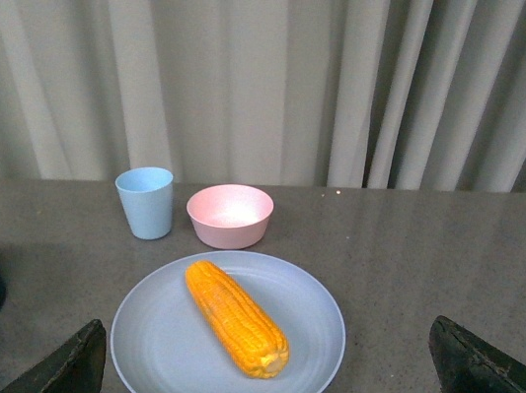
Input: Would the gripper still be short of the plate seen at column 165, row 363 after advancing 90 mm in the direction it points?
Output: yes
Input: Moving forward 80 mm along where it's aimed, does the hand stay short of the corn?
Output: yes
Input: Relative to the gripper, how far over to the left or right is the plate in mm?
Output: My estimate is 74 mm left.
